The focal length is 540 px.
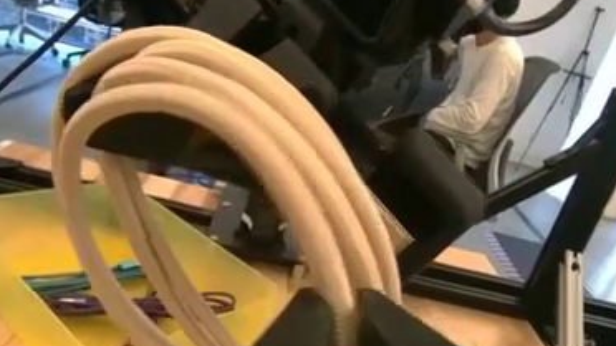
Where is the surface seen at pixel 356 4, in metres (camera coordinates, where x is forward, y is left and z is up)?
(0.198, -0.017, 0.060)

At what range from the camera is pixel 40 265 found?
0.534 m

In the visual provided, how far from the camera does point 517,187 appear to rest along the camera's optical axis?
625mm

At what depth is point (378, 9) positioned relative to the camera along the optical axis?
193mm

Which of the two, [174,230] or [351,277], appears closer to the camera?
[351,277]

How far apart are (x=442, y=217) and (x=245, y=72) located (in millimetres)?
89

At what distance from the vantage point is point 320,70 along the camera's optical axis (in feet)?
0.632

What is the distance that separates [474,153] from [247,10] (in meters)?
2.173

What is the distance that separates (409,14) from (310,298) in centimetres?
12.6

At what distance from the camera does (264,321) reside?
0.470m

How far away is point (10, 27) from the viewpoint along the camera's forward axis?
4.364 meters

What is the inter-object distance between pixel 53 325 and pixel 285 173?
13.46 inches

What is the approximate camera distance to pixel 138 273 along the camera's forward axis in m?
0.532

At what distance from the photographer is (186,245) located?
562mm

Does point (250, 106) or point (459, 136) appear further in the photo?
point (459, 136)

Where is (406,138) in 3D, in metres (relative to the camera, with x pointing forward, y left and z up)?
(0.186, -0.033, 0.011)

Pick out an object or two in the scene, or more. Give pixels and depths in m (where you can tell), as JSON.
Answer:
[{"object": "coil", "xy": [341, 308], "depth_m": 0.100}, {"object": "yellow bin", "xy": [91, 293]}]

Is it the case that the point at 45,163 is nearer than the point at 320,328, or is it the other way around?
the point at 320,328
